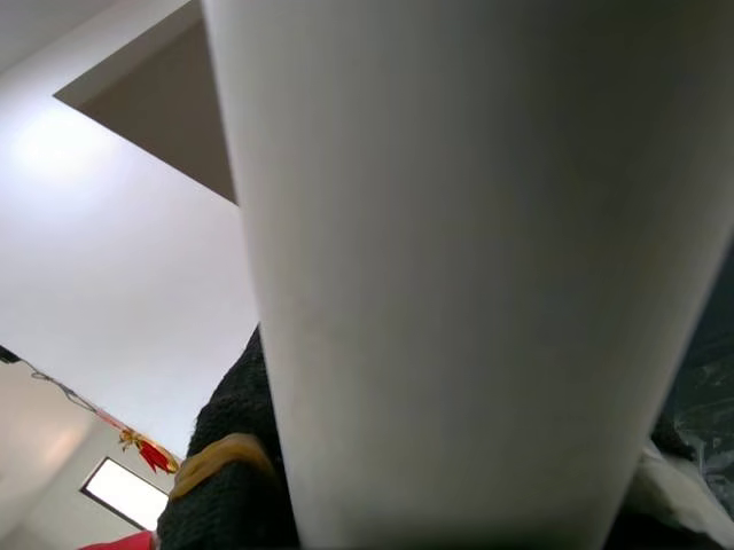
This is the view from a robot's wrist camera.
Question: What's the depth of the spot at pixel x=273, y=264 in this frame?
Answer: 2.2 inches

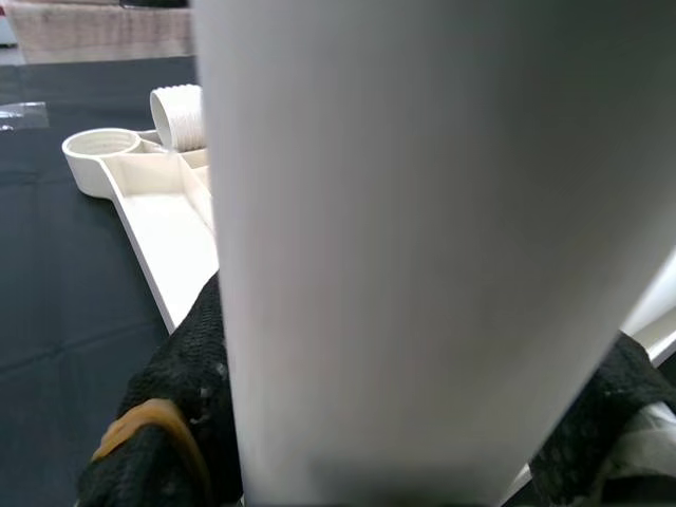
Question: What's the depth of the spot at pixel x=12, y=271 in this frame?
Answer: 10.8 inches

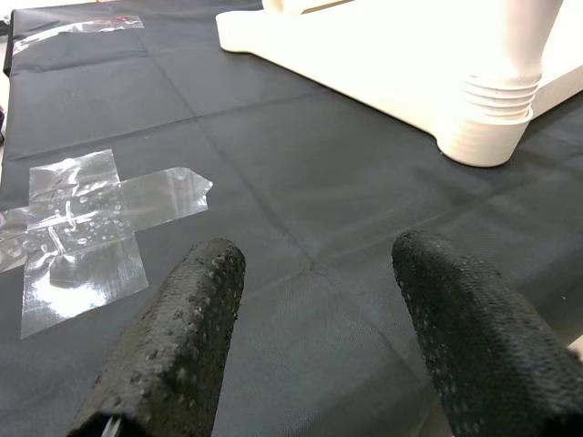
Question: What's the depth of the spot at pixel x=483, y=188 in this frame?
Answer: 9.5 inches

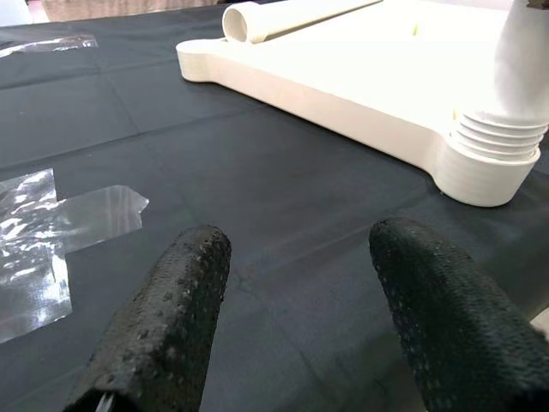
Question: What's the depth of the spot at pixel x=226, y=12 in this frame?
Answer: 16.6 inches

